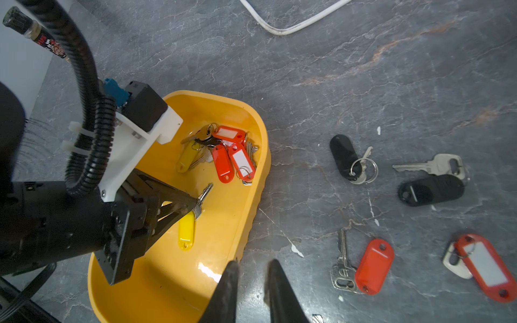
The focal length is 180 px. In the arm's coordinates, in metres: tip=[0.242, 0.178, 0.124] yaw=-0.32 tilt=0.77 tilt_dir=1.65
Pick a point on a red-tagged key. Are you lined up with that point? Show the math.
Red-tagged key: at (379, 255)
Where the gripper would land if lowered straight down: (291, 233)
Gap right in the picture ≈ 0.083 m
Gap up in the picture ≈ -0.015 m
Picture right, in the arm's axes = (cos(yaw), sin(yaw)) = (cos(-0.32), sin(-0.32)) = (0.949, -0.315)
Picture up, in the arm's axes = (-sin(yaw), cos(yaw)) = (0.315, 0.949)
Move = gap right * picture right + gap up * picture up = 0.083 * (0.949, -0.315) + (-0.015) * (0.315, 0.949) = (0.074, -0.040) m
Goal = tip + move = (0.242, 0.178) + (0.074, -0.040) = (0.316, 0.138) m
Length of the move = sqrt(0.074^2 + (-0.040)^2) = 0.084 m
Lined up (within 0.02 m)? 0.084 >= 0.02, so no
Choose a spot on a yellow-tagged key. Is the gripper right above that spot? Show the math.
Yellow-tagged key: at (192, 148)
Where the gripper would land if lowered straight down: (291, 233)
Gap right in the picture ≈ -0.134 m
Gap up in the picture ≈ 0.102 m
Picture right, in the arm's axes = (cos(yaw), sin(yaw)) = (cos(-0.32), sin(-0.32)) = (0.949, -0.315)
Picture up, in the arm's axes = (-sin(yaw), cos(yaw)) = (0.315, 0.949)
Move = gap right * picture right + gap up * picture up = -0.134 * (0.949, -0.315) + 0.102 * (0.315, 0.949) = (-0.095, 0.139) m
Goal = tip + move = (0.242, 0.178) + (-0.095, 0.139) = (0.147, 0.317) m
Length of the move = sqrt((-0.095)^2 + 0.139^2) = 0.168 m
Lined up (within 0.02 m)? 0.168 >= 0.02, so no
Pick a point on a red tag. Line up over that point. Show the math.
Red tag: at (221, 159)
Where the gripper would land if lowered straight down: (291, 233)
Gap right in the picture ≈ -0.084 m
Gap up in the picture ≈ 0.083 m
Picture right, in the arm's axes = (cos(yaw), sin(yaw)) = (cos(-0.32), sin(-0.32)) = (0.949, -0.315)
Picture up, in the arm's axes = (-sin(yaw), cos(yaw)) = (0.315, 0.949)
Move = gap right * picture right + gap up * picture up = -0.084 * (0.949, -0.315) + 0.083 * (0.315, 0.949) = (-0.054, 0.105) m
Goal = tip + move = (0.242, 0.178) + (-0.054, 0.105) = (0.188, 0.283) m
Length of the move = sqrt((-0.054)^2 + 0.105^2) = 0.118 m
Already lined up (within 0.02 m)? 0.118 >= 0.02, so no
